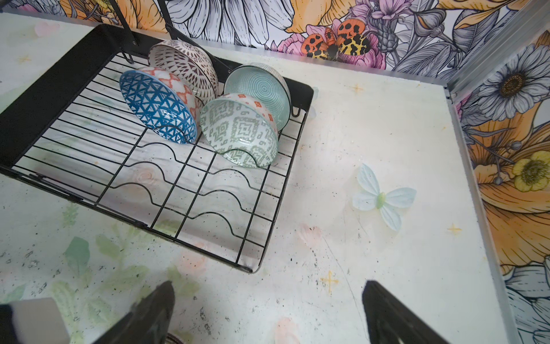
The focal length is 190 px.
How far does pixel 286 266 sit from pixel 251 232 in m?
0.07

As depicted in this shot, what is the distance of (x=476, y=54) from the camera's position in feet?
1.36

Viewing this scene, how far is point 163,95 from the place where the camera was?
31.8 centimetres

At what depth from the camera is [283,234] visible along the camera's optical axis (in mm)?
297

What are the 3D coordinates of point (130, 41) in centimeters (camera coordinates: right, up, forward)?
(-26.1, 24.7, 36.1)

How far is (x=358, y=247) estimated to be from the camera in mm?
298

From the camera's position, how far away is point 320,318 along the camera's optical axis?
0.26 meters

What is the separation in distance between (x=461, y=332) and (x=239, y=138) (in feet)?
1.37

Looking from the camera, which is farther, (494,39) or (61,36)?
(61,36)

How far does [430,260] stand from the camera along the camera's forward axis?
0.30 metres

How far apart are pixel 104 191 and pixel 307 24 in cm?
48.8

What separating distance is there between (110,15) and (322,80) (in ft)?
1.73

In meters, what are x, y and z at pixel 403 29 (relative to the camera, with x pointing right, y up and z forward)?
(0.276, 0.295, 0.398)

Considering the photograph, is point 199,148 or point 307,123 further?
point 307,123

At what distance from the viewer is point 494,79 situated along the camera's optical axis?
40.5cm

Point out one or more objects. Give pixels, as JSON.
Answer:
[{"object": "black wire dish rack", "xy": [44, 89]}]

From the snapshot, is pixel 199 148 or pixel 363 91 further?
pixel 363 91

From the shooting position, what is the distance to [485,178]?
39.3 cm
